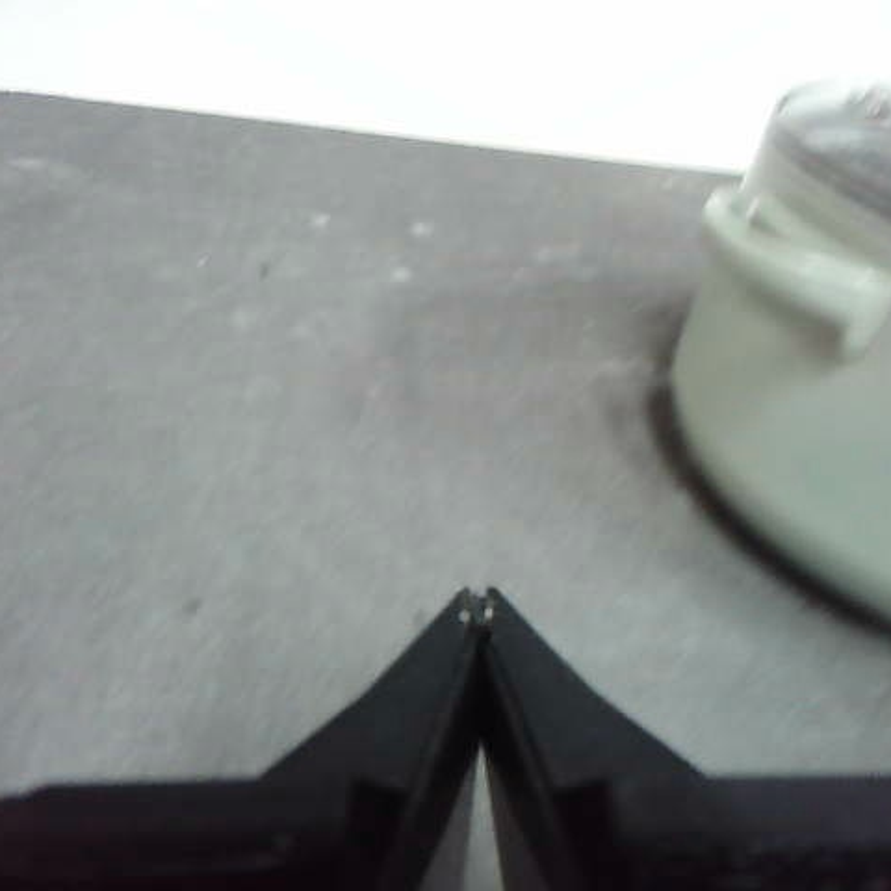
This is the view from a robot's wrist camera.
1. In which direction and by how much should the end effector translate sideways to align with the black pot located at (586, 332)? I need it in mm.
black pot not found
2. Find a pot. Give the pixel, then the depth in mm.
(882, 427), 263 millimeters
